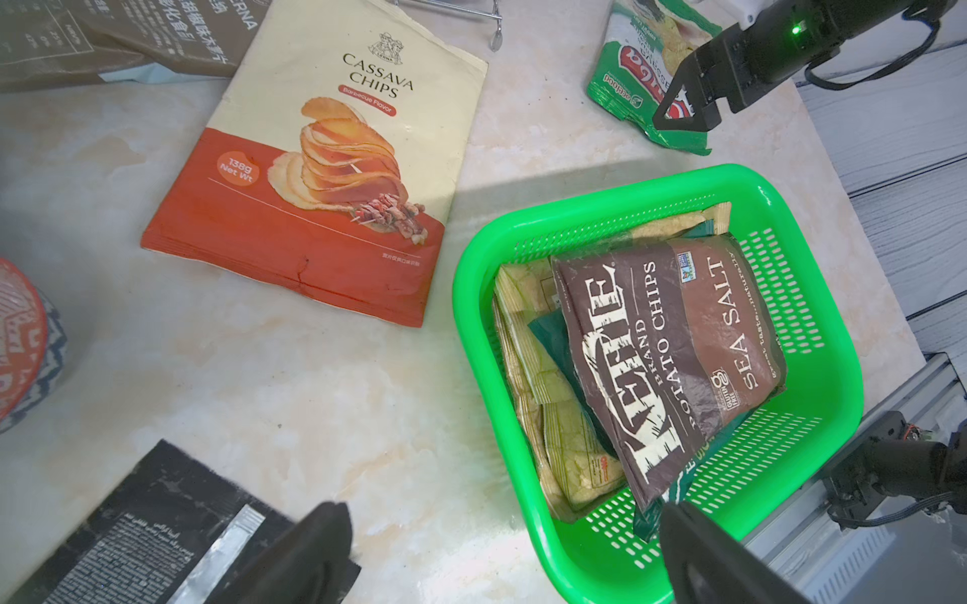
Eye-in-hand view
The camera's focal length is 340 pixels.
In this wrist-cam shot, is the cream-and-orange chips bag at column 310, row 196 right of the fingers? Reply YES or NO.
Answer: NO.
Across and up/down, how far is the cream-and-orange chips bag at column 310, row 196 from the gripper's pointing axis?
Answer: 5.8 in to the left / 1.9 in up.
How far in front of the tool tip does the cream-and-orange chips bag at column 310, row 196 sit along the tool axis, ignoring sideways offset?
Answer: 8.7 in.
